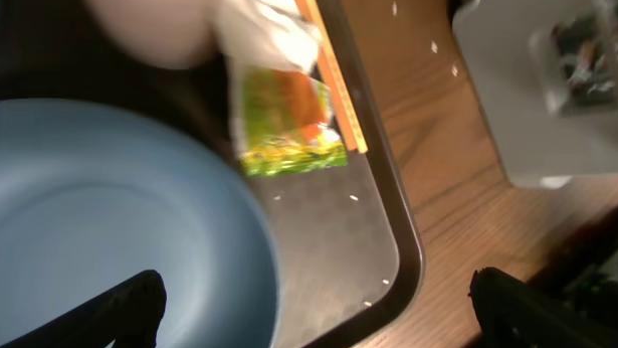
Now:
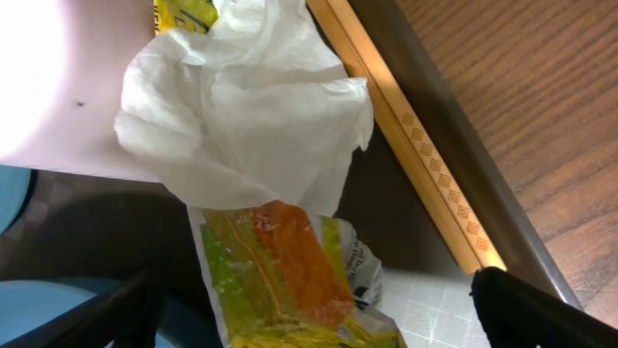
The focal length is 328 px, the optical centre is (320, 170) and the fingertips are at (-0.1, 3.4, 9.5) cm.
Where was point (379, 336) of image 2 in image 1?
[333, 145]
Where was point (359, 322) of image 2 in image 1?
[325, 137]
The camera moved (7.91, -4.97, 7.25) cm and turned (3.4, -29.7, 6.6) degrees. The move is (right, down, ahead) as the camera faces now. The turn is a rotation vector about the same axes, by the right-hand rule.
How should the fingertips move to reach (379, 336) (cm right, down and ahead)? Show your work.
Same point in image 1: (333, 145)
Lens distortion: small
Corrected for the turn = (333, 145) rotated by (-3.4, 29.7, -6.6) degrees = (521, 150)
Disparity in y = 150 - 336 = -186 px
Pixels from centre = 150 - 170 = -20 px
Depth = (focal length * move down - pixels from centre * move ahead) / disparity = (328 * (-4.97) - (-20) * 7.25) / (-186) = (-1630.16 - (-145)) / (-186) = -1485.16 / (-186) = 8.0 cm
Right of the camera = (x - centre x) * depth / focal length = (379 - 320) * 8.0 / 328 = 1.4 cm
Down from the camera = (y - centre y) * depth / focal length = (336 - 170) * 8.0 / 328 = 4.0 cm
Offset = (right, down, depth) - fingertips = (1.4, 4.0, 8.0) - (-0.1, 3.4, 9.5) = (1.5, 0.6, -1.5) cm
Would closing now pinch that exact spot? yes
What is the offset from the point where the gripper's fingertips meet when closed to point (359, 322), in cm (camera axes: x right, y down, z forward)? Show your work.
Same point in image 1: (325, 137)
Lens distortion: small
Corrected for the turn = (325, 137) rotated by (-3.4, 29.7, -6.6) degrees = (509, 142)
Disparity in y = 142 - 322 = -180 px
Pixels from centre = 142 - 170 = -28 px
Depth = (focal length * move down - pixels from centre * move ahead) / disparity = (328 * (-4.97) - (-28) * 7.25) / (-180) = (-1630.16 - (-203)) / (-180) = -1427.16 / (-180) = 7.9 cm
Right of the camera = (x - centre x) * depth / focal length = (359 - 320) * 7.9 / 328 = 0.9 cm
Down from the camera = (y - centre y) * depth / focal length = (322 - 170) * 7.9 / 328 = 3.7 cm
Offset = (right, down, depth) - fingertips = (0.9, 3.7, 7.9) - (-0.1, 3.4, 9.5) = (1.0, 0.3, -1.6) cm
Would closing now pinch that exact spot? yes
